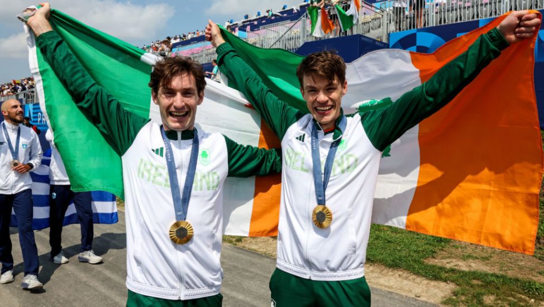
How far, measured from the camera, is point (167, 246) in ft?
7.77

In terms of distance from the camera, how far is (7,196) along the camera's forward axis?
5578 millimetres

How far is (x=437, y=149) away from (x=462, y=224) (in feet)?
1.90

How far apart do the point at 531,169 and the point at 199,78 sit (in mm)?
2245

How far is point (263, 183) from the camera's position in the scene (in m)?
3.33

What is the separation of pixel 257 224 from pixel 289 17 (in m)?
22.0

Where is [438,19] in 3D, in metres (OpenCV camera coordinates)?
(4.32, -3.49, 11.26)

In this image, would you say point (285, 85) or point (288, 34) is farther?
point (288, 34)

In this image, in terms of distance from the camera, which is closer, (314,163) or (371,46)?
(314,163)

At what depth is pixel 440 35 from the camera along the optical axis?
1107cm

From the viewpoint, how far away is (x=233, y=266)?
19.8 feet

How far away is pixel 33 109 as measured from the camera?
52.5 feet

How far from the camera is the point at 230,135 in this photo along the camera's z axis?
138 inches

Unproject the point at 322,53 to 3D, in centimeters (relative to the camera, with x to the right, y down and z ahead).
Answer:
(31, -61, 262)

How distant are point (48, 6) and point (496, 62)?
310 centimetres

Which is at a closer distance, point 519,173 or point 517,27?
point 517,27

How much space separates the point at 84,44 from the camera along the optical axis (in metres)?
3.25

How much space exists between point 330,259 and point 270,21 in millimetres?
23893

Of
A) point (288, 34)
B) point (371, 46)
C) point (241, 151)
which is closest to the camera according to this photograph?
point (241, 151)

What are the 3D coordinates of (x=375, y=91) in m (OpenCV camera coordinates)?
(0.85, -0.51, 3.57)

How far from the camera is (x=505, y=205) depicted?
298 cm

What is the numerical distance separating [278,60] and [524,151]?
6.63 ft

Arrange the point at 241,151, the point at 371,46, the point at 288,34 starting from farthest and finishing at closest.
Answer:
the point at 288,34 → the point at 371,46 → the point at 241,151
